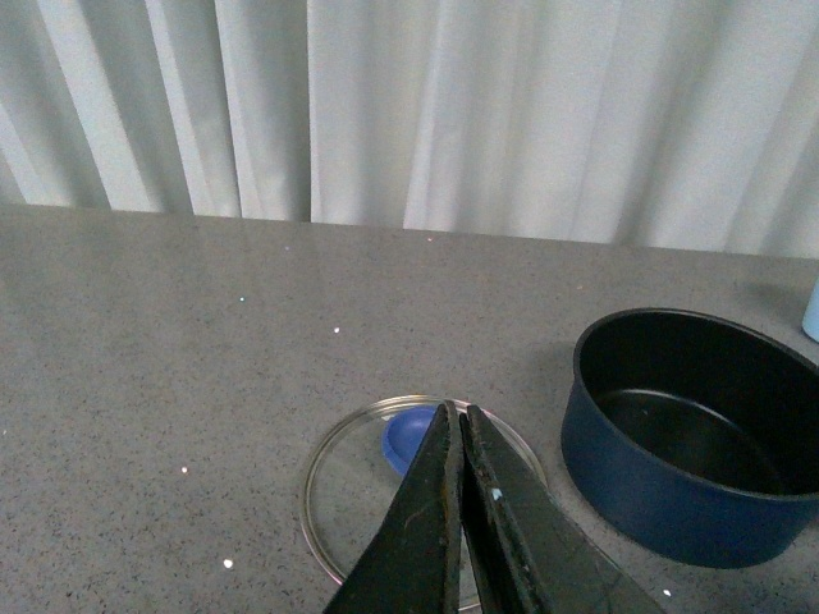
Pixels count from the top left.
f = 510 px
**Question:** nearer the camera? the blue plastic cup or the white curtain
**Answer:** That's the blue plastic cup.

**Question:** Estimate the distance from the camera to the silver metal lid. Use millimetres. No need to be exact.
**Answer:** Around 355 mm.

